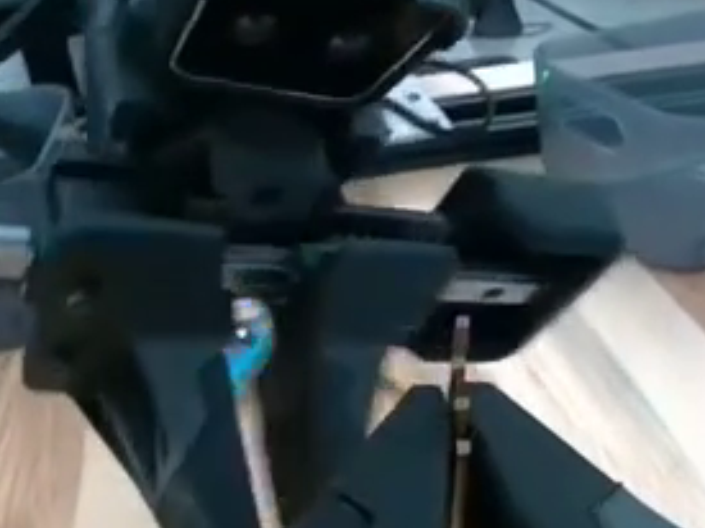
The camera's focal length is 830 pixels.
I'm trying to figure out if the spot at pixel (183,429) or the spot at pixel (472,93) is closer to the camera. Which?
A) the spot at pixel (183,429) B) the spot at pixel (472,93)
A
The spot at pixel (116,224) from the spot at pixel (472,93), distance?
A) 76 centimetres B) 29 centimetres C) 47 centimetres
C
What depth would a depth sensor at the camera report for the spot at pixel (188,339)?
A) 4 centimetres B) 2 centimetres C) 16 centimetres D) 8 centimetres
C
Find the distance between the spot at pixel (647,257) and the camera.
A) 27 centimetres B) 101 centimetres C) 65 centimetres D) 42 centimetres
D
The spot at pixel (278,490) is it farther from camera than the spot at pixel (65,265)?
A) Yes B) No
A
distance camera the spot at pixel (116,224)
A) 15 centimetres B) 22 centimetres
A
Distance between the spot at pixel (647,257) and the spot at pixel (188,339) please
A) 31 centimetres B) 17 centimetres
A
